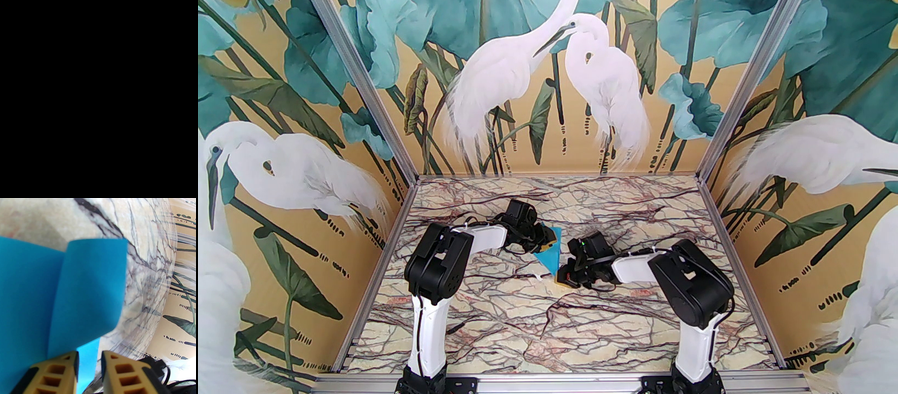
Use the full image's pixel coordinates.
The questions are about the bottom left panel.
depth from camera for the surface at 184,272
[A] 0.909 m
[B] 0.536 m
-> [B] 0.536 m
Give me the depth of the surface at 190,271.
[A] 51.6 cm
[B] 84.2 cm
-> [A] 51.6 cm
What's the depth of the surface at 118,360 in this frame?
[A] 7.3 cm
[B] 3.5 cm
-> [A] 7.3 cm
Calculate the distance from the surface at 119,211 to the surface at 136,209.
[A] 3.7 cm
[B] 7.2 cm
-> [A] 3.7 cm
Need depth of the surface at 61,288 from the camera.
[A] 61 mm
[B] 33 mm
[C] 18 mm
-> [A] 61 mm
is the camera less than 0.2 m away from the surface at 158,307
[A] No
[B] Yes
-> [A] No
